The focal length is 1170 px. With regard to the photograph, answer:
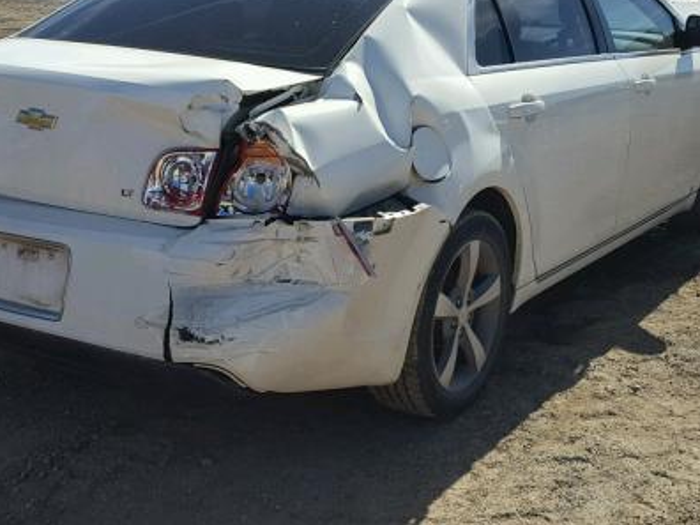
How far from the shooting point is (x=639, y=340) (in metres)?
4.93

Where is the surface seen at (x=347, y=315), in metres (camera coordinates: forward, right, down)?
(3.43, -0.01, 0.15)

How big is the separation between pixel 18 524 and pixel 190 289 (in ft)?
2.85

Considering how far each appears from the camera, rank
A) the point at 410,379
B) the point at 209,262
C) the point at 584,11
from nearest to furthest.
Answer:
the point at 209,262
the point at 410,379
the point at 584,11

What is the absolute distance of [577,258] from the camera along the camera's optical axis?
486 centimetres

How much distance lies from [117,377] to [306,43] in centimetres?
127

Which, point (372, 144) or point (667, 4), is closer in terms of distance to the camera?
point (372, 144)

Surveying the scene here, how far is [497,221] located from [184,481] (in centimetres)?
141

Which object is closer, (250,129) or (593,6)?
(250,129)

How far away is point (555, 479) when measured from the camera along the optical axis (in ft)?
12.4

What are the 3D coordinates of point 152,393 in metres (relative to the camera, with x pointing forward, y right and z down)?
(3.49, -0.59, 0.39)

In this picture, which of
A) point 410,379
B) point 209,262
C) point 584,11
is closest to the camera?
point 209,262

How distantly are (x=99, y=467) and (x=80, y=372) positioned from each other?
368 millimetres

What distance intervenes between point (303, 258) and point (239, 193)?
260 millimetres

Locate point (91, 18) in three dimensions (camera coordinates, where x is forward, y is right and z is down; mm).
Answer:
(4335, -977, -921)

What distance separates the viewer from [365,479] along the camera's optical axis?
12.3ft

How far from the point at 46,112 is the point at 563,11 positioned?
2339mm

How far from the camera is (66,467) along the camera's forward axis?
3704 millimetres

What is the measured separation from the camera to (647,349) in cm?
484

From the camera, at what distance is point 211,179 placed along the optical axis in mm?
3315

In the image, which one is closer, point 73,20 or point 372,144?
point 372,144

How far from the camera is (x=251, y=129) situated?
329 cm

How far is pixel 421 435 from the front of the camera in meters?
4.03
